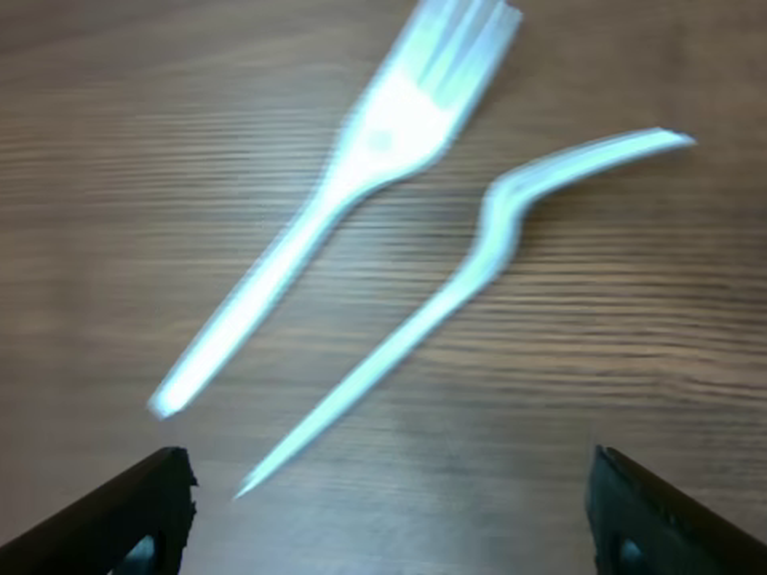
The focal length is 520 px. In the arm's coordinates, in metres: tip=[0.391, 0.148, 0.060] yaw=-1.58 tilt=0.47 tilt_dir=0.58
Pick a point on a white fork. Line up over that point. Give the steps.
White fork: pixel (425, 90)
Going straight down, the gripper lands at: (451, 383)
Offset right in the picture ≈ -0.009 m
Offset up in the picture ≈ 0.089 m
Picture right, in the arm's axes = (cos(yaw), sin(yaw)) = (cos(-1.58), sin(-1.58)) = (-0.009, -1.000)
Picture up, in the arm's axes = (-sin(yaw), cos(yaw)) = (1.000, -0.009)
Move = offset right · picture right + offset up · picture up = -0.009 · (-0.009, -1.000) + 0.089 · (1.000, -0.009) = (0.089, 0.008) m
Target = tip + move = (0.391, 0.148) + (0.089, 0.008) = (0.480, 0.156) m
Length of the move = √(0.089² + 0.008²) = 0.089 m
Already lined up (within 0.02 m)? 0.089 ≥ 0.02, so no
